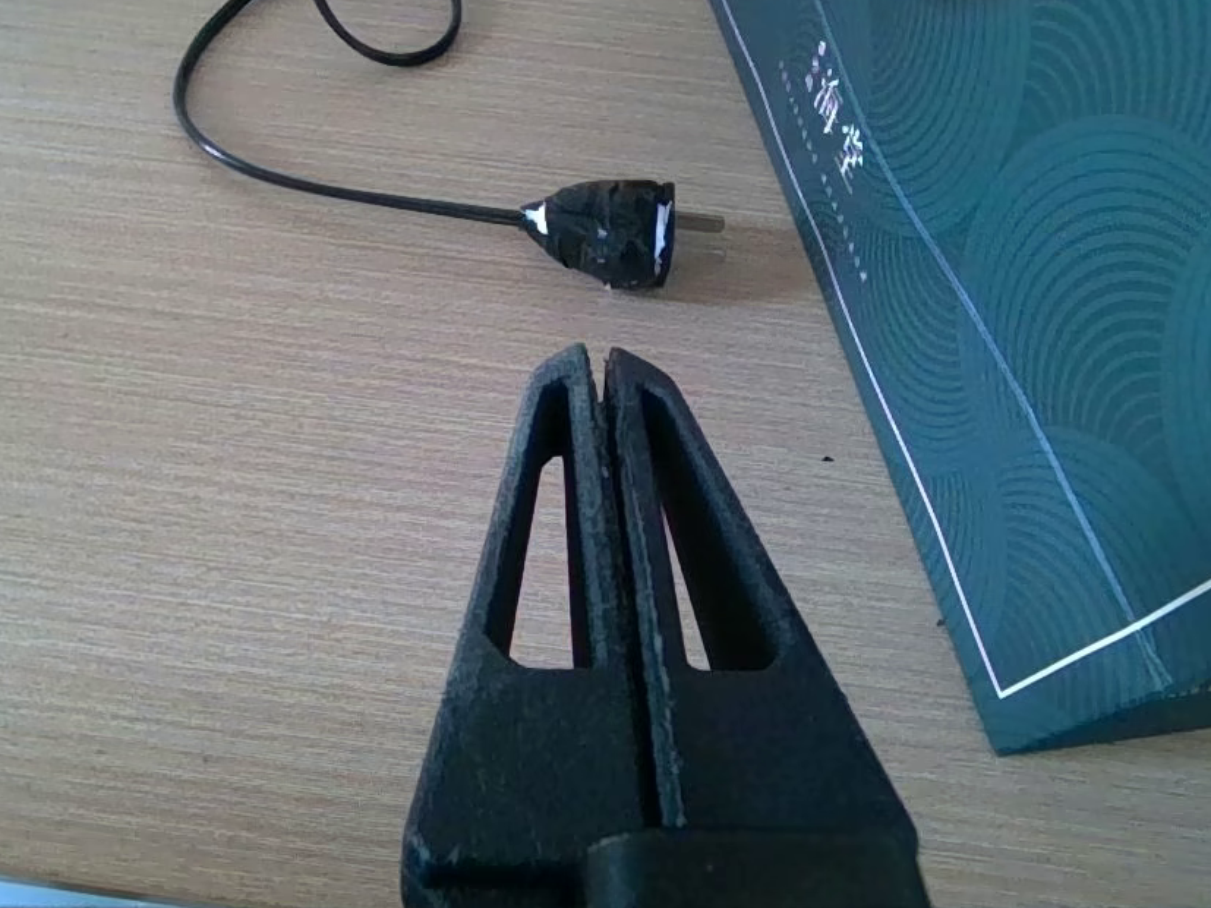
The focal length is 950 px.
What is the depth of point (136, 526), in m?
0.240
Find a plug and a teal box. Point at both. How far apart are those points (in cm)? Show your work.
Plug: pixel (604, 227), depth: about 26.9 cm
Teal box: pixel (1097, 81), depth: about 16.9 cm
Offset across the image: about 8.1 cm
Depth offset = 26.9 - 16.9 = 10.0 cm
Total distance = sqrt(offset across the image^2 + depth offset^2) = sqrt(8.1^2 + 10.0^2) = 12.9 cm
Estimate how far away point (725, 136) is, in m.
0.320
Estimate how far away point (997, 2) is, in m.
0.192
